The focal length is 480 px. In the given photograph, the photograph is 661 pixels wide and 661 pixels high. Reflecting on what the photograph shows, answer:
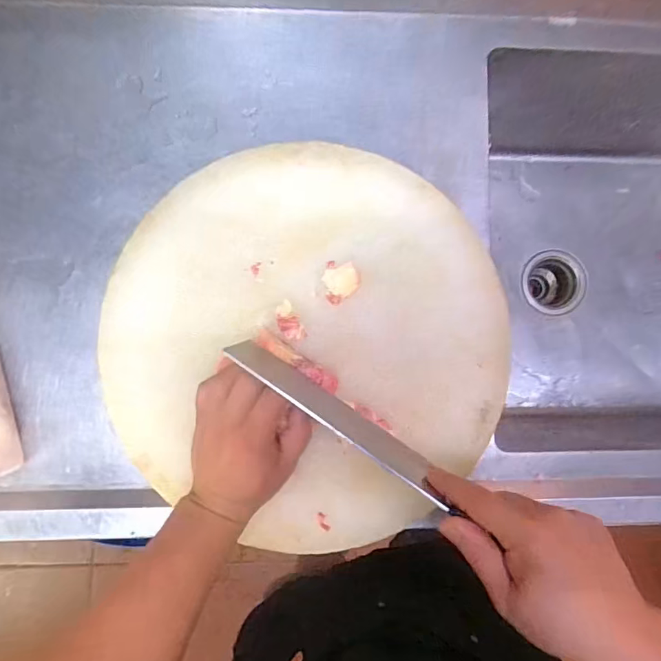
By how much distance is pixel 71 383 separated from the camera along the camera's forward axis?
0.505 m

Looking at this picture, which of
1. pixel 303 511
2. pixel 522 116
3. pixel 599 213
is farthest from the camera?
pixel 599 213

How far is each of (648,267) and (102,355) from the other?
86.8cm

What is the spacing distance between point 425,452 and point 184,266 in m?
0.293

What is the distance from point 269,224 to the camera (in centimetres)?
46.9

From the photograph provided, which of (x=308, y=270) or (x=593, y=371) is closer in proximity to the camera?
(x=308, y=270)

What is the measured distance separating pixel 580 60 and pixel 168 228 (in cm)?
55.8

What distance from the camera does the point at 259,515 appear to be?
17.42 inches

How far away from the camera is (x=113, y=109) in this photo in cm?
51.9

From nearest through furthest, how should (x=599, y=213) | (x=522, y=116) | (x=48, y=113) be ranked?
(x=48, y=113)
(x=522, y=116)
(x=599, y=213)

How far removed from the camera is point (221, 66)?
1.710ft

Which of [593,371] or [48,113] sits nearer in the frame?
[48,113]

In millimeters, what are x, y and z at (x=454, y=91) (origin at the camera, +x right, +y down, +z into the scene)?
(138, -267, 538)

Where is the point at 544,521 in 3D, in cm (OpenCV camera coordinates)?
(13.8, 12.3, 31.0)

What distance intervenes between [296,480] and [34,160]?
432mm

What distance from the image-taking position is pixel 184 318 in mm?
470

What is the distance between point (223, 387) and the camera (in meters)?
0.397

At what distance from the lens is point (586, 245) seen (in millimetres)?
824

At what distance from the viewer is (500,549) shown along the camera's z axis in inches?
12.52

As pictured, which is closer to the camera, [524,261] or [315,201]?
[315,201]

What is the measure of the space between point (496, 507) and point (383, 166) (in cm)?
32.6

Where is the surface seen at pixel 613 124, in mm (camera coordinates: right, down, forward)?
(437, -318, 742)

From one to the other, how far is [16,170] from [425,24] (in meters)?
0.474
